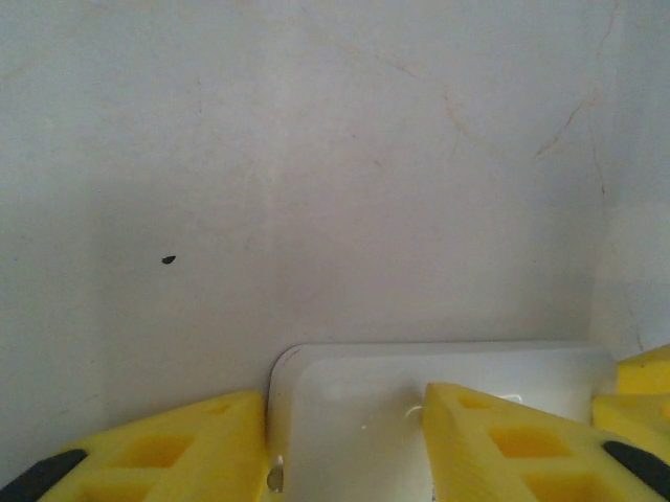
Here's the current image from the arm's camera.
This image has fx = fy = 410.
Tell me the distance from the viewpoint to pixel 261,89. Answer in inches.
=> 3.4
Tell me the distance from the viewpoint to pixel 313,395. Answer in inches.
=> 3.3
Tell me the distance from the viewpoint to pixel 125,281. Answer in inches.
=> 2.9
